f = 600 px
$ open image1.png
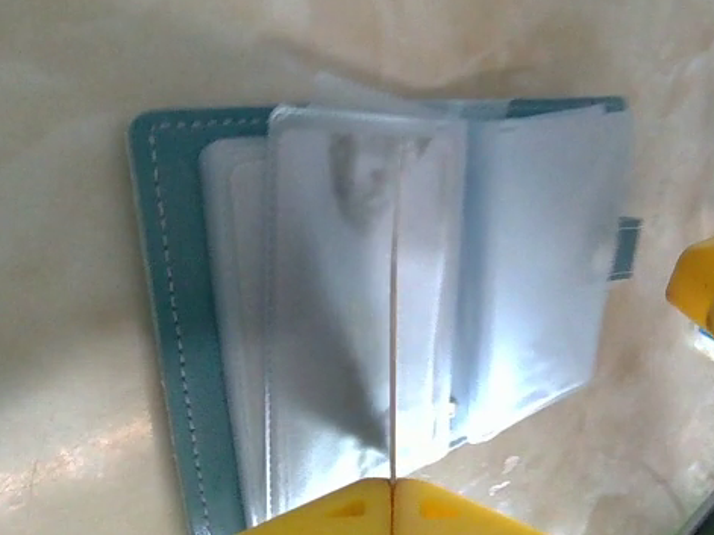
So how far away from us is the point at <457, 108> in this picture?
6.0 inches

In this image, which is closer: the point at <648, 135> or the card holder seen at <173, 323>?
the card holder seen at <173, 323>

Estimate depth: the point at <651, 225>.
9.7 inches

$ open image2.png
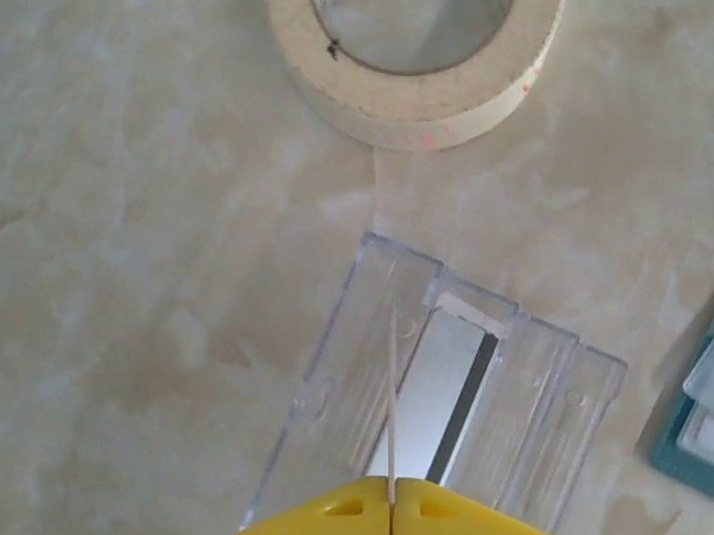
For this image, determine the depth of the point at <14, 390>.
10.7 inches

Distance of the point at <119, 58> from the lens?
11.2 inches

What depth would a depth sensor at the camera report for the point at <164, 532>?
10.1 inches

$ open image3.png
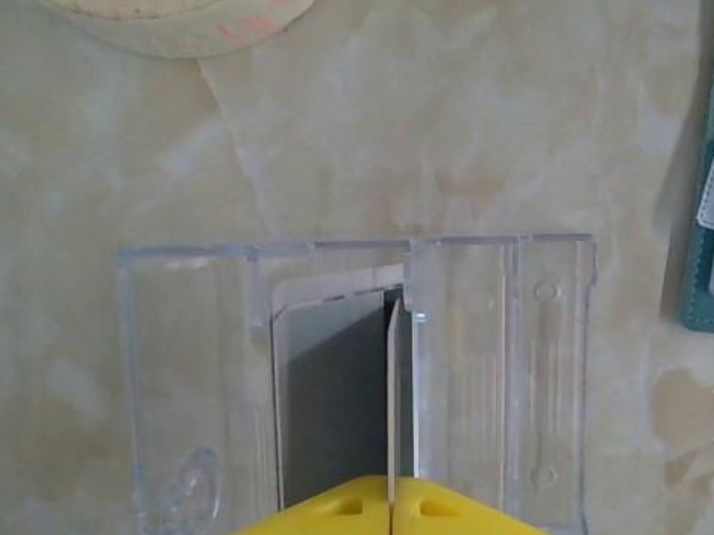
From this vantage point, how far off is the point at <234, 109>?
7.6 inches

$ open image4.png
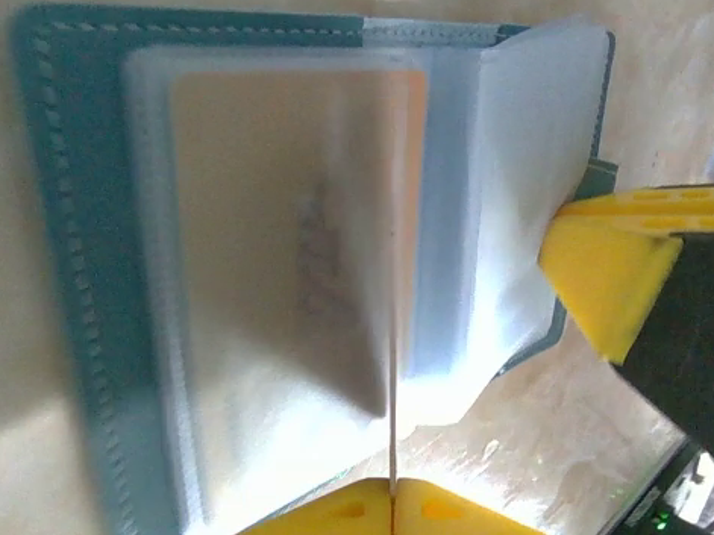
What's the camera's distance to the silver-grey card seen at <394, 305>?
5.2 inches

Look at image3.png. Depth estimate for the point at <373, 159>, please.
7.5 inches

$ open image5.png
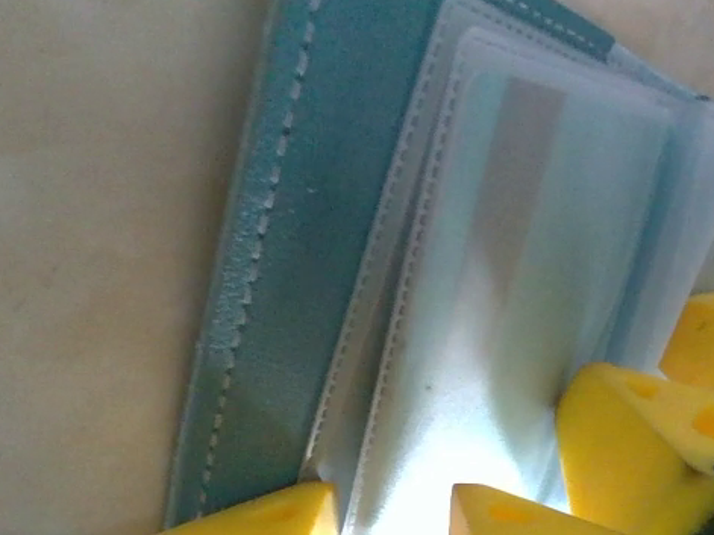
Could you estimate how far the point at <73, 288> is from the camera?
2.5 inches

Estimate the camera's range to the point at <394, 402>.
3.5 inches

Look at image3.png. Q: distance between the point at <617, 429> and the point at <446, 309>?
2.7 inches

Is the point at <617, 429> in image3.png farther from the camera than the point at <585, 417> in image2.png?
no

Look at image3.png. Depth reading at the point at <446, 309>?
7.5 inches

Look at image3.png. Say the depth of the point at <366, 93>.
7.4 inches

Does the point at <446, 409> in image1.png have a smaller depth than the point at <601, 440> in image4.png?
yes

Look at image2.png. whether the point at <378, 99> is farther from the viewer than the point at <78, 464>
no

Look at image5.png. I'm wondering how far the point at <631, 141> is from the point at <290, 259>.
2.5 inches

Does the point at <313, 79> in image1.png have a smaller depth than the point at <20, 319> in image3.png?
yes

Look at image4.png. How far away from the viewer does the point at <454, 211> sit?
5.1 inches

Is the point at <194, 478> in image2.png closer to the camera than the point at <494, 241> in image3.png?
no

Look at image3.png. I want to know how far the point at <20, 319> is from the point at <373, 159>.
5.1 inches

